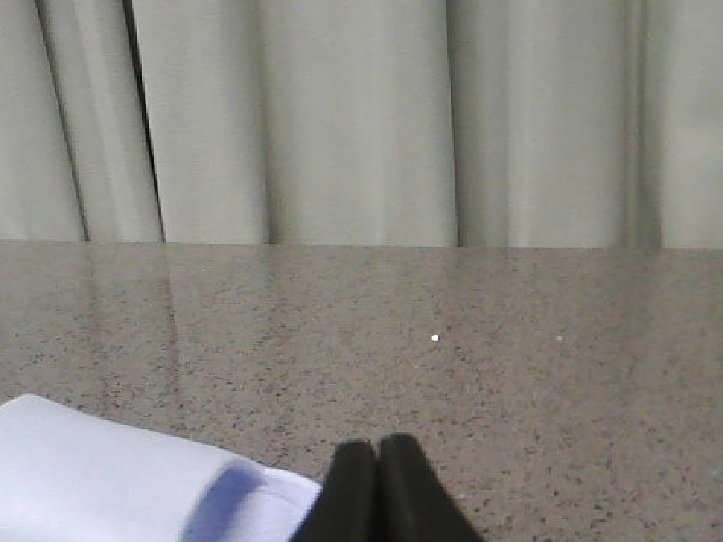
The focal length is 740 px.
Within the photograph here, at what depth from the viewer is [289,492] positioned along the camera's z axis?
10.15 inches

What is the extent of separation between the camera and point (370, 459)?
4.08 inches

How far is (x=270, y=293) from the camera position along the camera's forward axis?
53.2 cm

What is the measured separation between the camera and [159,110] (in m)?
0.64

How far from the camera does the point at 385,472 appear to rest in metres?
0.10

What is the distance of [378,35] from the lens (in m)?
0.60

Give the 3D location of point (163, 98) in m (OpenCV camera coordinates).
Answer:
(-0.166, -0.145, 0.635)

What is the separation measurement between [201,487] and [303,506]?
3.8 centimetres

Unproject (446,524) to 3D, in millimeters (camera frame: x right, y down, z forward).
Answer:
(10, 29, 85)

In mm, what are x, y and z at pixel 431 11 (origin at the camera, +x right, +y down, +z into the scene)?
(55, -202, 587)

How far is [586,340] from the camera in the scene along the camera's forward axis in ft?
1.42

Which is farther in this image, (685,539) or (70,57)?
(70,57)

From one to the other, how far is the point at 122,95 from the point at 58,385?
1.062 feet

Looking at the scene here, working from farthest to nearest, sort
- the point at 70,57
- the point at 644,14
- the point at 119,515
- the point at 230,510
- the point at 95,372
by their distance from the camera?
the point at 70,57 > the point at 644,14 > the point at 95,372 > the point at 230,510 > the point at 119,515

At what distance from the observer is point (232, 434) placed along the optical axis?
1.127ft

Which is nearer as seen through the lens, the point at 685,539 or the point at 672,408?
the point at 685,539

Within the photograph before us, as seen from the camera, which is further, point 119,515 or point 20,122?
point 20,122

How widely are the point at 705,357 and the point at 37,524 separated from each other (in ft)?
1.11

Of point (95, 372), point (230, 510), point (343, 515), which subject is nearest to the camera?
point (343, 515)

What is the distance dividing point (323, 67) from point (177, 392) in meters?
0.35

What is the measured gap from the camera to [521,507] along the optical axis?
0.28 metres

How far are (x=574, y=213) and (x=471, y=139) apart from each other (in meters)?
0.11

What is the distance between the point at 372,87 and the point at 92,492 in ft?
1.50
